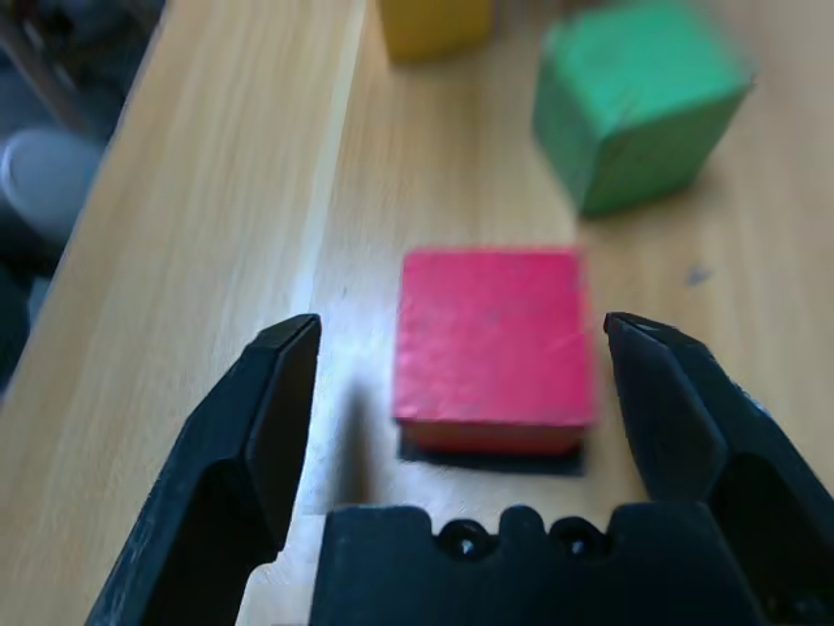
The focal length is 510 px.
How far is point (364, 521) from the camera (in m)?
0.063
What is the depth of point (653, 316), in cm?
15.0
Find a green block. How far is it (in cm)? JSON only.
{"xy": [641, 91], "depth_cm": 13.6}
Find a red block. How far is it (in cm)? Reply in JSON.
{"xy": [493, 374], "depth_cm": 10.9}
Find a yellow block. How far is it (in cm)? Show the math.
Location: (424, 29)
Opposite edges: (383, 31), (490, 31)
Size in the image = 490 - 383 = 107 px
Physical size ~ 4.3 cm
Distance from the camera = focal length * physical size / size in the image = 510 * 4.3 / 107 = 20.5 cm
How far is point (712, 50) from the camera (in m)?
0.140
